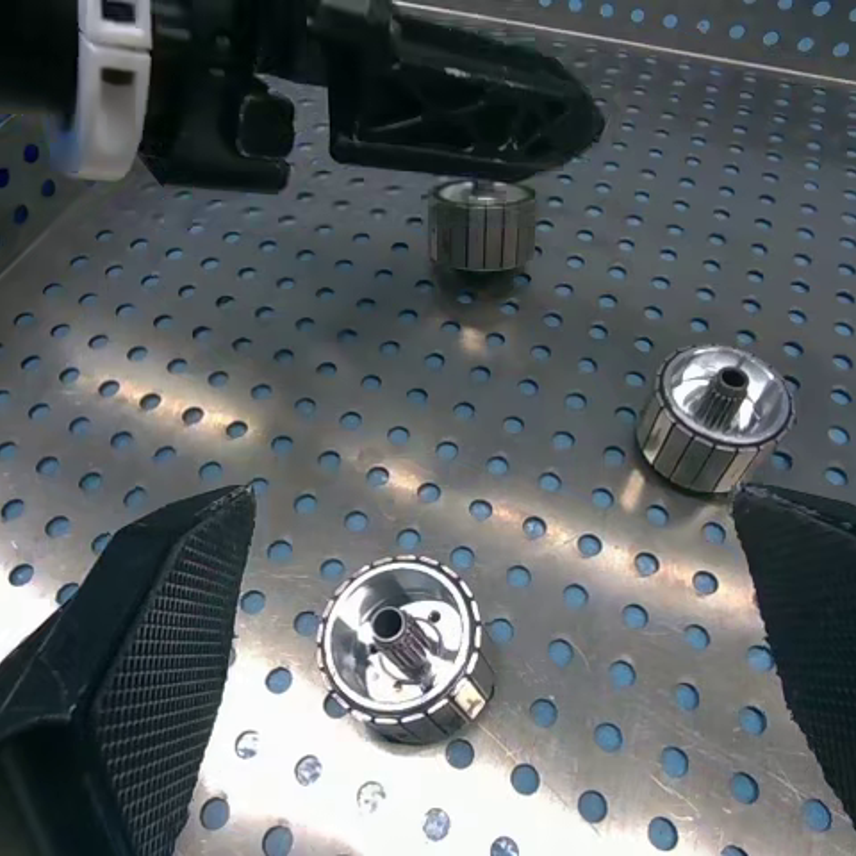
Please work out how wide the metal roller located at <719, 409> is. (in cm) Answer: 3.5 centimetres
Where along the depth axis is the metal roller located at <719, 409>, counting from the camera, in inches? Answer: 7.5 inches
